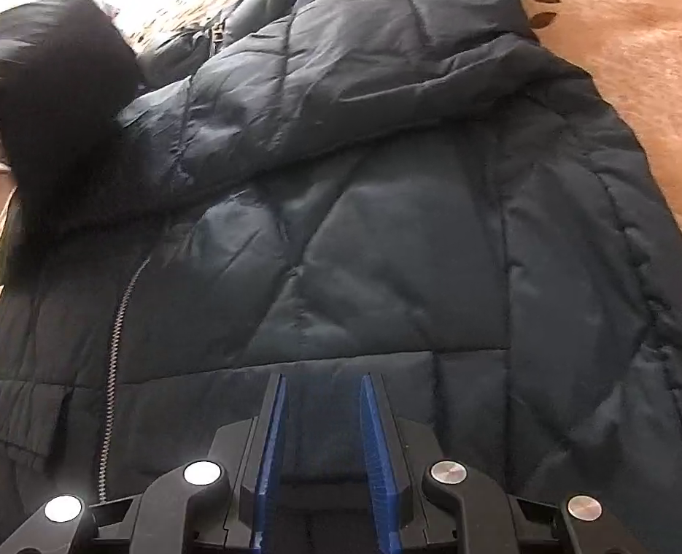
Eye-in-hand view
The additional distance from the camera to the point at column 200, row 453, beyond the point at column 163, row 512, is 11 centimeters.
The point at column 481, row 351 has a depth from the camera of 15 centimeters.
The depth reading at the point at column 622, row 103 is 19 centimeters.
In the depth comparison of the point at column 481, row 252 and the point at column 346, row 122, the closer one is the point at column 481, row 252.
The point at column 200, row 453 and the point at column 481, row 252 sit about 14 centimeters from each other.
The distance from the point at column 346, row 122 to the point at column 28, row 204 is 27 centimeters.
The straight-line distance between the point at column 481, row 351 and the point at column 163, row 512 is 12 centimeters.
